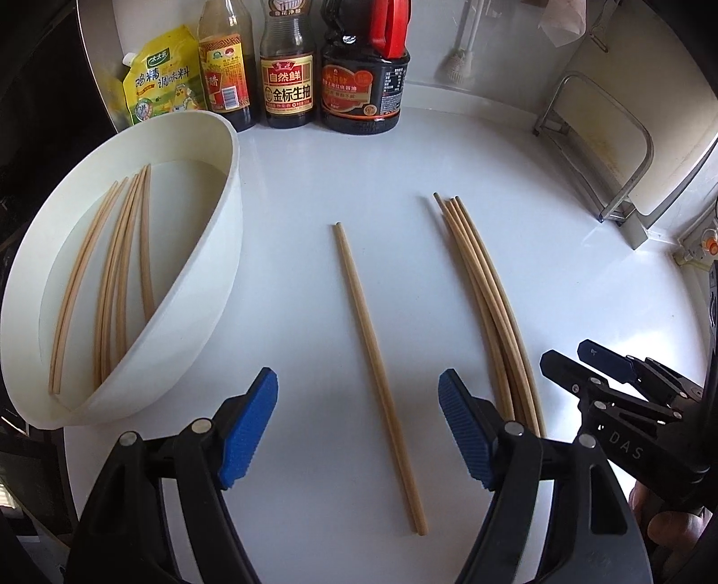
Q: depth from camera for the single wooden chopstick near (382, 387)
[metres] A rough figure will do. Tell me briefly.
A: The single wooden chopstick near (382, 387) sits about 0.17 m away.
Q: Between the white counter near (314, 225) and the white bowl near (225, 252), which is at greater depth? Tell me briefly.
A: That's the white counter.
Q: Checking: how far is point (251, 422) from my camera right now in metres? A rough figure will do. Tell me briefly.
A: The camera is 0.09 m from point (251, 422).
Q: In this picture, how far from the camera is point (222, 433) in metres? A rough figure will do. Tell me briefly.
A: It's about 0.07 m away.
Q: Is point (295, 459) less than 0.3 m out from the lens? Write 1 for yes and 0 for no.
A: 1
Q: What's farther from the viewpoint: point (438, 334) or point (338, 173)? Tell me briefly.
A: Point (338, 173) is the more distant one.
